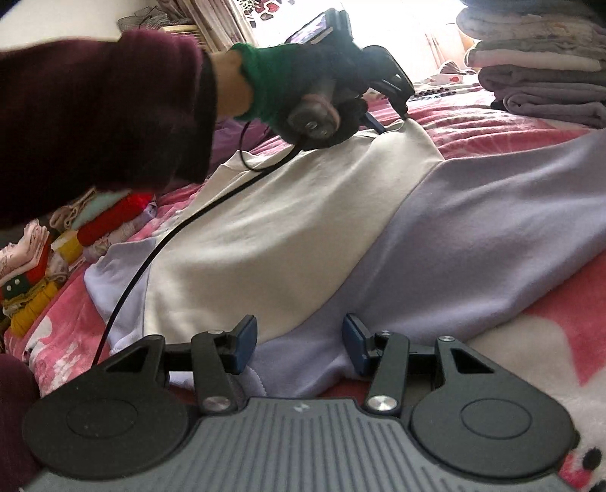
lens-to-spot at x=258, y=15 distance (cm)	217
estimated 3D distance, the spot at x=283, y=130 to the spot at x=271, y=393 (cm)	22
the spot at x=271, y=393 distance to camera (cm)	12
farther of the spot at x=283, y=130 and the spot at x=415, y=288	spot at x=283, y=130
